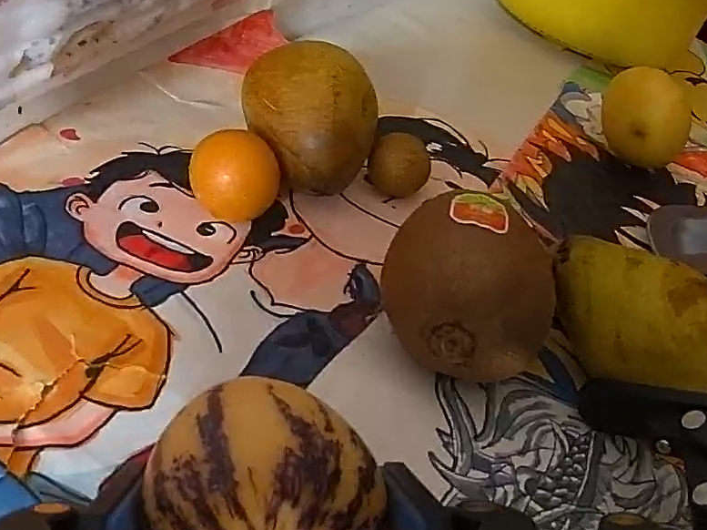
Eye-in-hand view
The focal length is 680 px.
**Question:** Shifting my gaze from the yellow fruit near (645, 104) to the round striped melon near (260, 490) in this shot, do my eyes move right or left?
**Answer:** left

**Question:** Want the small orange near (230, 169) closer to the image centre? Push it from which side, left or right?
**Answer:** left

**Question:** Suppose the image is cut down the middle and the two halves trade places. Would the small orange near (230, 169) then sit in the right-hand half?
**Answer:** yes

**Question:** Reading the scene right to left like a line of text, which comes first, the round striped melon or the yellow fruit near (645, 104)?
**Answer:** the yellow fruit

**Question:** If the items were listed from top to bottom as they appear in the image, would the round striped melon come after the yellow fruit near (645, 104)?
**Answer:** yes

